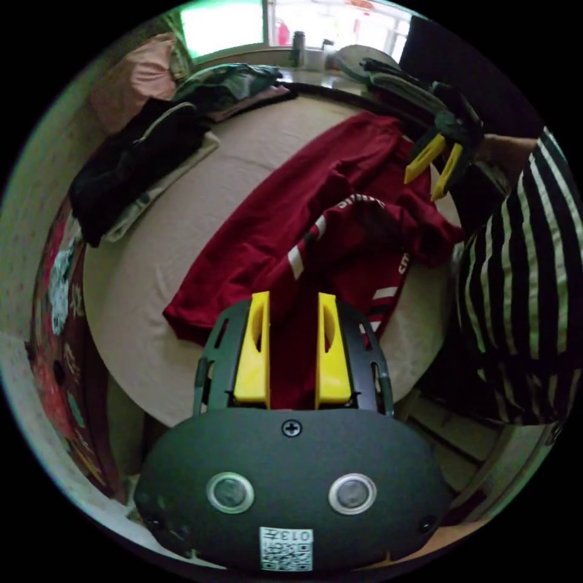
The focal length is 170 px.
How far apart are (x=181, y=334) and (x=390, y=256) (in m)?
0.374

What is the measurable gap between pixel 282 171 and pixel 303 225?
5.78 inches

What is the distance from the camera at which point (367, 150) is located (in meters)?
0.313

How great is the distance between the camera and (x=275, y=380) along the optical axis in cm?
23.8

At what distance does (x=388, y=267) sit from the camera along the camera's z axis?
258 mm

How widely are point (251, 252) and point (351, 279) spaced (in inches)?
6.54

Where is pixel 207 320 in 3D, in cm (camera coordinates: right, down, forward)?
(-13.4, 3.9, 24.0)

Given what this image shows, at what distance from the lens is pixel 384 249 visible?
0.262 m

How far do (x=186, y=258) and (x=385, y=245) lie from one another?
35.6cm

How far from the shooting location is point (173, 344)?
24.9 centimetres

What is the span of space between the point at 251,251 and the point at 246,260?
0.018 m

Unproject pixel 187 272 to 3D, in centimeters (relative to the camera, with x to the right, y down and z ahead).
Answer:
(-18.1, -3.9, 25.4)

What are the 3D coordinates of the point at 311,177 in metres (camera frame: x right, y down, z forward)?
(0.033, -0.243, 0.302)

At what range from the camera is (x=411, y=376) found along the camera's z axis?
9.56 inches

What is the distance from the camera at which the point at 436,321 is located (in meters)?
0.262

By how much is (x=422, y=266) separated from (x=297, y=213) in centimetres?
26.2

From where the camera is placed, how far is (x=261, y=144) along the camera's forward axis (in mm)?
332

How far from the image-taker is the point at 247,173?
0.313m
